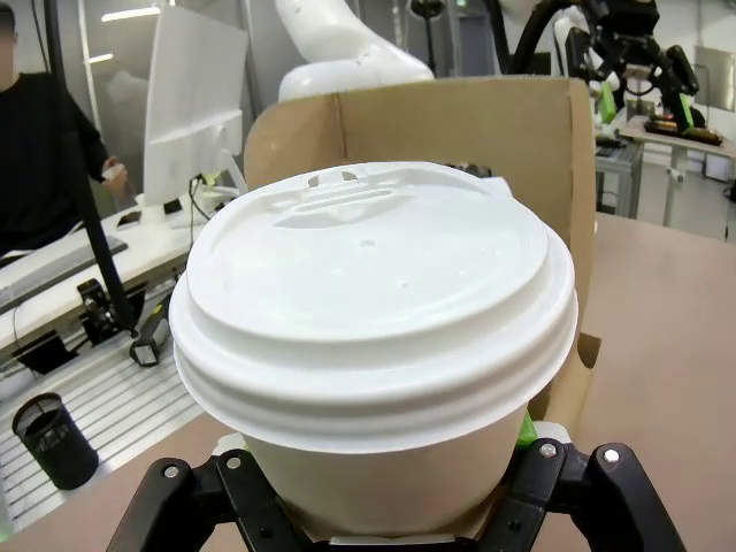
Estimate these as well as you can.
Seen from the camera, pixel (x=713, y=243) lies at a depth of 19.5in.
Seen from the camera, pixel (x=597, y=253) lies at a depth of 19.6in.
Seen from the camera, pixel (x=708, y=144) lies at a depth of 51.1in.
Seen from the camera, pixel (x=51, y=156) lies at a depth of 37.8in.
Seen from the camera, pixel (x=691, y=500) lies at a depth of 7.1in.
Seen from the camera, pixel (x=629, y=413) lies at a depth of 10.2in.
